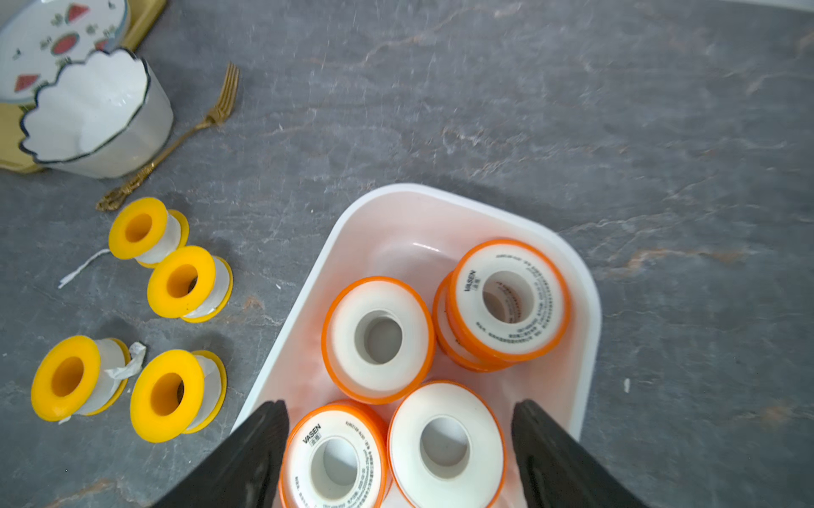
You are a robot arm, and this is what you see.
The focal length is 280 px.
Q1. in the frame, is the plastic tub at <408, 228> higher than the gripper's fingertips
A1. Yes

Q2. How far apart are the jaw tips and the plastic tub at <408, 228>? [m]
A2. Around 0.14 meters

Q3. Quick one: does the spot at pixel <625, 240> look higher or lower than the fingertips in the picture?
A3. Higher

